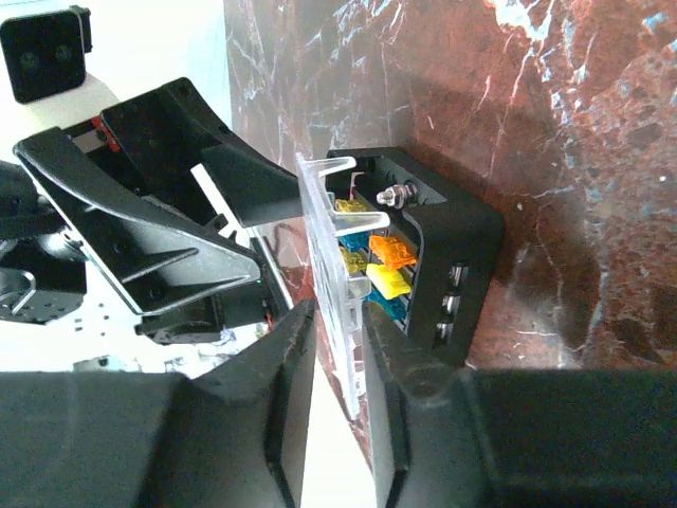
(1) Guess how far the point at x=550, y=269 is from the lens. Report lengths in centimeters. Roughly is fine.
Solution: 12 centimeters.
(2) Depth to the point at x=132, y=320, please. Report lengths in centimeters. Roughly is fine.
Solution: 44 centimeters.
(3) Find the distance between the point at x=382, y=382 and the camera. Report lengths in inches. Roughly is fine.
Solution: 3 inches.
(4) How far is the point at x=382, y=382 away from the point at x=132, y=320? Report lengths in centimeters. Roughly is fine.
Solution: 43 centimeters.
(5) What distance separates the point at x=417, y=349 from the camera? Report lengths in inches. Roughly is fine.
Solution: 4 inches.
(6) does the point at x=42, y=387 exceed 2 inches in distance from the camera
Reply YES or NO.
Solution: NO.
